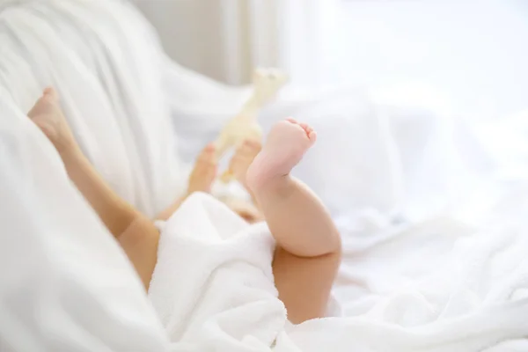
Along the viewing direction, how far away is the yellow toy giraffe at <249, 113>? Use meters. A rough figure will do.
Its depth is about 1.31 m.
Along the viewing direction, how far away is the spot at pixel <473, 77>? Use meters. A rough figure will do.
Its depth is about 1.49 m.
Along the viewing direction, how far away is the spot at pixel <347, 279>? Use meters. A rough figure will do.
Its depth is about 1.14 m.
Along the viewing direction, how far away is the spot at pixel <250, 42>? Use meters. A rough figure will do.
Its depth is about 1.72 m.
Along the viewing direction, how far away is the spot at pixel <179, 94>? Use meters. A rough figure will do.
Its depth is about 1.47 m.
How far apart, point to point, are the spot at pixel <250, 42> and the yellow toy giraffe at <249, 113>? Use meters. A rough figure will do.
Best guess: 0.44 m.
